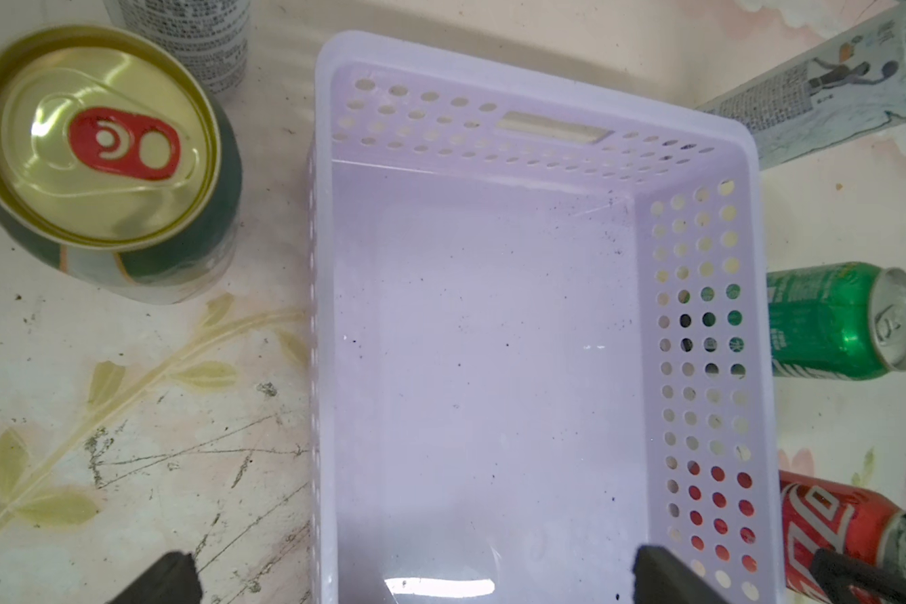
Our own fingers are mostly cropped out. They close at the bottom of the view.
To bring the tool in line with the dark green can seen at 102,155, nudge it left.
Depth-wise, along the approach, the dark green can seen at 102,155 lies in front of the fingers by 6 centimeters.
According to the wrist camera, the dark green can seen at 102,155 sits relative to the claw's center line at 7 centimeters up.
